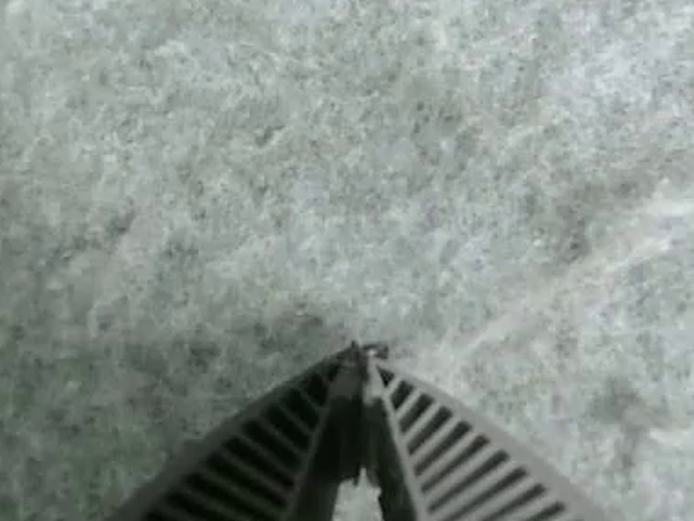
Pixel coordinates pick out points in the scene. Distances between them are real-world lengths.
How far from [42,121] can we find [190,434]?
0.059 m

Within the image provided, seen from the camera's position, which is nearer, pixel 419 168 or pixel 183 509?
pixel 183 509

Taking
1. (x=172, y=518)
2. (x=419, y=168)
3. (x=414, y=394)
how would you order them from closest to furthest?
(x=172, y=518) < (x=414, y=394) < (x=419, y=168)

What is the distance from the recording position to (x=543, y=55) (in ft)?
0.445

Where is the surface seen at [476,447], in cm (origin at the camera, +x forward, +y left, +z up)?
(10.4, -1.7, -2.4)

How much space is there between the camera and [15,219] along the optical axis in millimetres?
143

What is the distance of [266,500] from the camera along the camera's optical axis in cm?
10.1

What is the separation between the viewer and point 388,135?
0.450 ft

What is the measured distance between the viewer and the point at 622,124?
13.3 centimetres

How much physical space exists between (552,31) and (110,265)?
84 millimetres

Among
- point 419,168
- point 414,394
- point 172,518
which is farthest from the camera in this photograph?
point 419,168

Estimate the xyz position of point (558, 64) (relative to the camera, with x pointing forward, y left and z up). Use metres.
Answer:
(0.135, -0.035, 0.033)

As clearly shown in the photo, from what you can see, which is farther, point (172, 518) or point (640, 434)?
point (640, 434)

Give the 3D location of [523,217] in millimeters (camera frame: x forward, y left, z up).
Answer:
(134, -29, 7)

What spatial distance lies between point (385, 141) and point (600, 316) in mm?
46

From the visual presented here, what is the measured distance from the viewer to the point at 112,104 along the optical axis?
14.3cm

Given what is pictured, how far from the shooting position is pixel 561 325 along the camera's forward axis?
0.132 meters

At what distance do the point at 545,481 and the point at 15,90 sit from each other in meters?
0.109

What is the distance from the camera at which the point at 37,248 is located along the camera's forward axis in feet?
0.466

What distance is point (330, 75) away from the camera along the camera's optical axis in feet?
0.456

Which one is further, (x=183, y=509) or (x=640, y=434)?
(x=640, y=434)

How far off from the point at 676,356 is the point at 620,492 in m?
0.024
